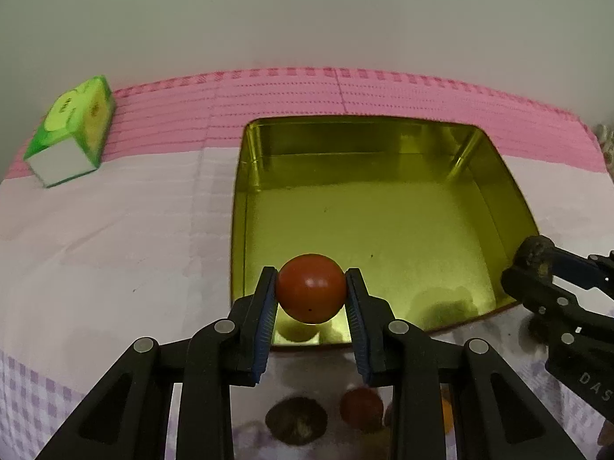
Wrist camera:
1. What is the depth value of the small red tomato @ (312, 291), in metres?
It's roughly 0.098 m from the lens.
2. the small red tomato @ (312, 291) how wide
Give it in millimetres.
Probably around 28 mm.
